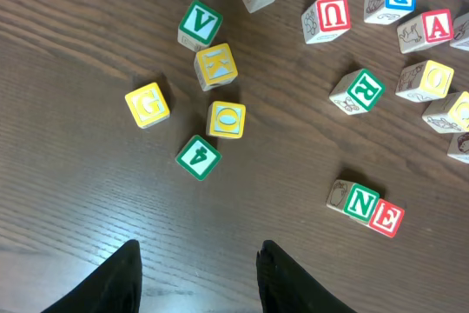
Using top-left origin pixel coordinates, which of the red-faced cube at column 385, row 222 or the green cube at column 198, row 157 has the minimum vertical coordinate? the green cube
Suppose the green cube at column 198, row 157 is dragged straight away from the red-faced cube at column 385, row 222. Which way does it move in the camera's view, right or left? left
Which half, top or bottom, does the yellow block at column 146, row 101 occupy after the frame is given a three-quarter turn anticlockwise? top
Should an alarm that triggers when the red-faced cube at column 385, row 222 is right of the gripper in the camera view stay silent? no
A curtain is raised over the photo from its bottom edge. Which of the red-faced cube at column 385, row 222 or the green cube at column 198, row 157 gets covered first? the red-faced cube
